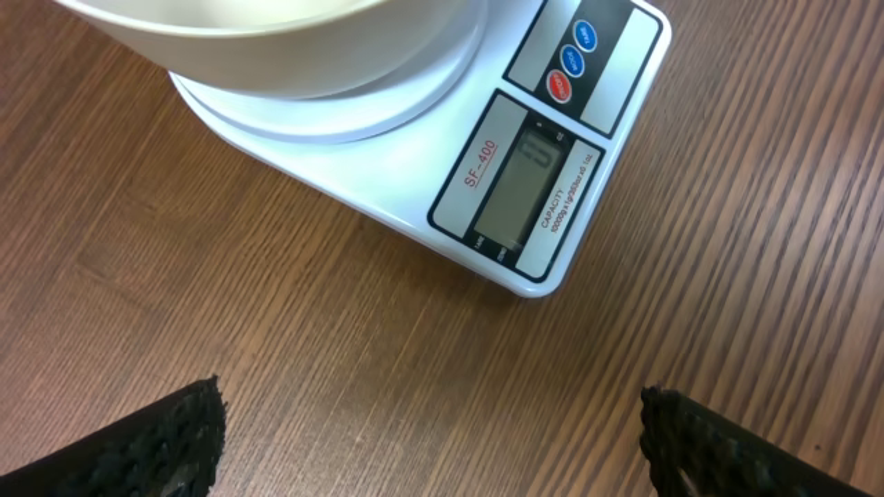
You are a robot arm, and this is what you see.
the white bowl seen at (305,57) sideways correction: 4 cm left
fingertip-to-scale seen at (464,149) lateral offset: 1 cm right
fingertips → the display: 11 cm
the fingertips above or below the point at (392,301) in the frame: below
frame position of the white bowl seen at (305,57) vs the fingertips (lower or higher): higher
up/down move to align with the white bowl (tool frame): 7 cm up
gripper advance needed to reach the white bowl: 6 cm
